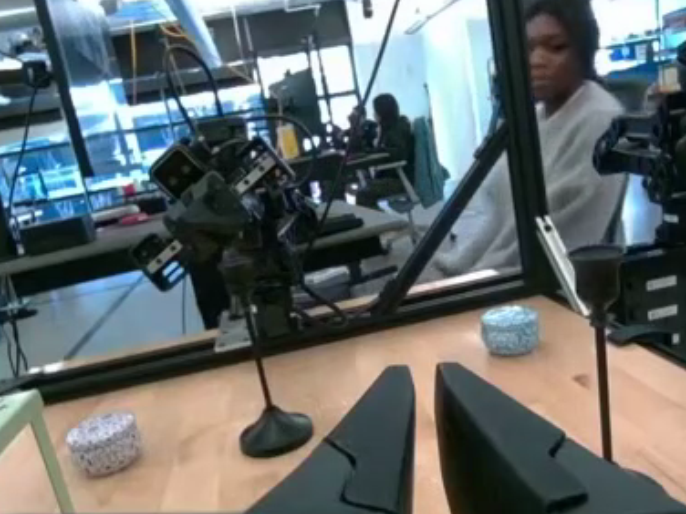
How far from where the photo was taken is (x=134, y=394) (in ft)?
2.332

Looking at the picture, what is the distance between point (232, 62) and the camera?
15.080 ft

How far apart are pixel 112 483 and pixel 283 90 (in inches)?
167.35

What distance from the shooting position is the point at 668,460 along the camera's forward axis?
1.295 feet

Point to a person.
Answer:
[557, 112]

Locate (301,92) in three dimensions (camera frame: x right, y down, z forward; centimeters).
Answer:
(-30.6, -124.5, 453.5)

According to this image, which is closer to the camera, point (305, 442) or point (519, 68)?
point (305, 442)

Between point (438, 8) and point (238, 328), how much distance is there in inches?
167.20

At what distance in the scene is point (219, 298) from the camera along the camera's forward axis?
1.071 m

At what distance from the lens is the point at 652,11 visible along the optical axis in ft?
14.430

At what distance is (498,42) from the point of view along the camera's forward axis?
2.453 ft

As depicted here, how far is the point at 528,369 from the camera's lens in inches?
22.84

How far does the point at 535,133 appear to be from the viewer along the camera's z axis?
2.509 ft

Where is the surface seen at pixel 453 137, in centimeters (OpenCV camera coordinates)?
(87.3, -93.8, 467.2)

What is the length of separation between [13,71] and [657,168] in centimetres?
117.1

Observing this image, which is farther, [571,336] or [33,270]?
[33,270]

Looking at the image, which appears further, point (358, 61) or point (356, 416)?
point (358, 61)

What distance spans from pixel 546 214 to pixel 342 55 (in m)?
4.216
